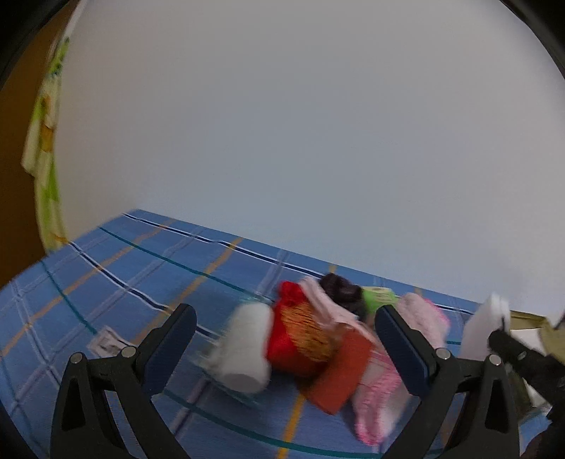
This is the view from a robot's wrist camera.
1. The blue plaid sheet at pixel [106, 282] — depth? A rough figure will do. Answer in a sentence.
Relative to the camera, the blue plaid sheet at pixel [106, 282] sits at a depth of 221 mm.
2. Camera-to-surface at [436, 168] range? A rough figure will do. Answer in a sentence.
The estimated depth of the surface at [436, 168] from the camera is 229 mm.
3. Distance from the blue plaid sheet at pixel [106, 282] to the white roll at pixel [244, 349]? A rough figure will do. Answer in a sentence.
The Euclidean distance from the white roll at pixel [244, 349] to the blue plaid sheet at pixel [106, 282] measures 230 mm.
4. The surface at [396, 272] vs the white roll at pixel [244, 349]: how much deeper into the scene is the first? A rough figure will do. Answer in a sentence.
The depth of the surface at [396, 272] exceeds that of the white roll at pixel [244, 349] by 172 mm.
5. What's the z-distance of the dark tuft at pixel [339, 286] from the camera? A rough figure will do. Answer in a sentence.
The camera is separated from the dark tuft at pixel [339, 286] by 228 mm.
